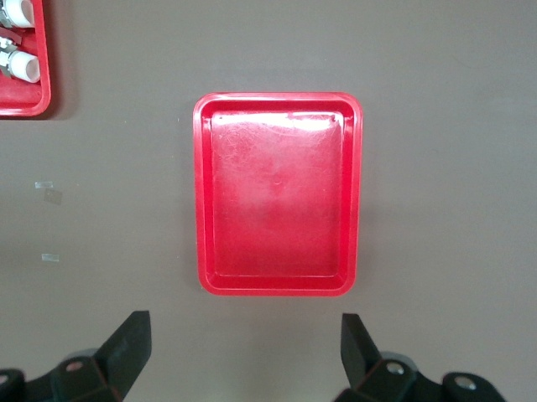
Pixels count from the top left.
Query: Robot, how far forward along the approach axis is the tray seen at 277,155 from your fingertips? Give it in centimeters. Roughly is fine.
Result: 39 cm or so.
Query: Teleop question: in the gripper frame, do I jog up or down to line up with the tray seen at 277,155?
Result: The gripper should go up.
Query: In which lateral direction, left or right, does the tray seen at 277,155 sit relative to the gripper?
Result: My answer: right.
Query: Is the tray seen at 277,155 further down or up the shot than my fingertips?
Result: The tray seen at 277,155 is further up in the shot.
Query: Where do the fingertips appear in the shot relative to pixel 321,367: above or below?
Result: The fingertips appear above pixel 321,367 in the shot.
